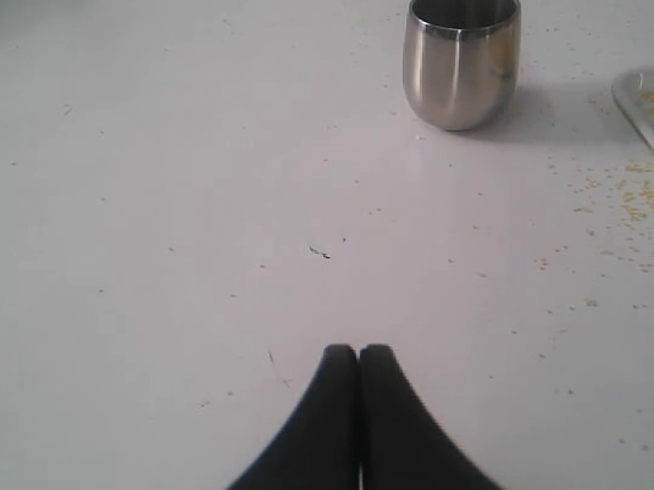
1. Tell me the distance between the point at column 605, row 341 and the point at column 638, row 350. Give it in centimeters. Format: JSON
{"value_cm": 1.4}
2. which is nearer, the point at column 258, row 327 or the point at column 110, row 488
Format: JSON
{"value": "point at column 110, row 488"}
3. Tell me the distance from the camera to the point at column 638, row 350. Give it in centimeters. Format: JSON
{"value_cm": 26.7}
4. Which one is more distant from the lens: the point at column 349, row 150 or the point at column 219, row 379? Format: JSON
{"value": "point at column 349, row 150"}
5. Tell me the distance from the camera to the point at column 402, row 323. Give it in centimeters. Format: JSON
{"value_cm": 29.0}
6. What distance separates the point at column 605, row 341 from the camera in centimeters? Format: JSON
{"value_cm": 27.1}
